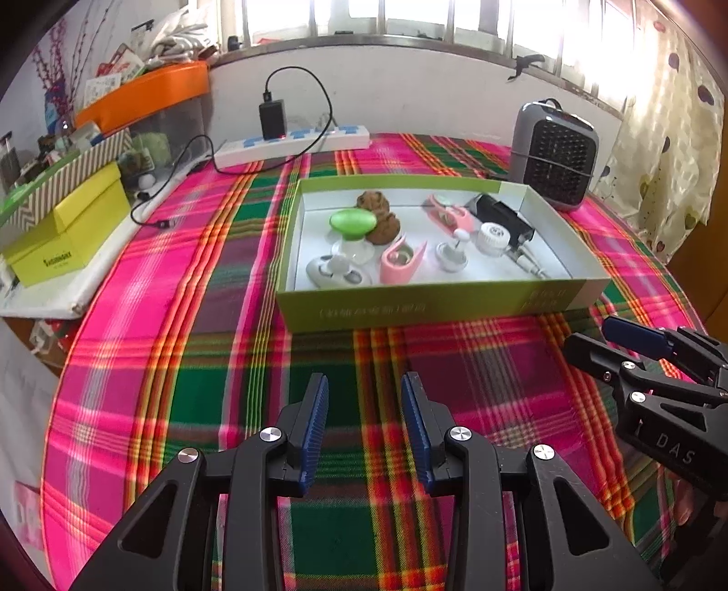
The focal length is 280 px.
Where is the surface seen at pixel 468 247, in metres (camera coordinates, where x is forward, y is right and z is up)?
(0.219, 0.088, 0.052)

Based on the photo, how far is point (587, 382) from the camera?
0.14 metres

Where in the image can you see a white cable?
(530, 266)

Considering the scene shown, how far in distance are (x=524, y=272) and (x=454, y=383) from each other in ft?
0.40

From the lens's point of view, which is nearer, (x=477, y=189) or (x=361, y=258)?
(x=361, y=258)

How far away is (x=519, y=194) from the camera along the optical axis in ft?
0.82

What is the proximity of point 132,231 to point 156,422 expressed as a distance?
0.908ft

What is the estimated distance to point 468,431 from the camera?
78mm

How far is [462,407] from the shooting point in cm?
13.5

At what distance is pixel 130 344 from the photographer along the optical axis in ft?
0.51

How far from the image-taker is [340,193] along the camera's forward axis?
9.54 inches

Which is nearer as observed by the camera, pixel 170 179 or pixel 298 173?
pixel 298 173

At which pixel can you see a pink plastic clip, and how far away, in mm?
(401,260), 185 mm

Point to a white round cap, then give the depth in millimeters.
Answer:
(492,234), 203 millimeters

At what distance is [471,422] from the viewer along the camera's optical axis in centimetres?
12.9

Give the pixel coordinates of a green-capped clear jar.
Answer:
[353,225]

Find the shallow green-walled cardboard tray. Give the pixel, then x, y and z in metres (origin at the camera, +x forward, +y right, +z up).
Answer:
(428, 307), at (0.154, 0.036, 0.001)

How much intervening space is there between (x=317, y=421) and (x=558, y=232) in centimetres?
25.7

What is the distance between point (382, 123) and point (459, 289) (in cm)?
51.5

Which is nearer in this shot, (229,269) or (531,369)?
(531,369)

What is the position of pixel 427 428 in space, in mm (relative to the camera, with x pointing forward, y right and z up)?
(82, 20, -37)

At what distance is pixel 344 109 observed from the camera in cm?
47.0
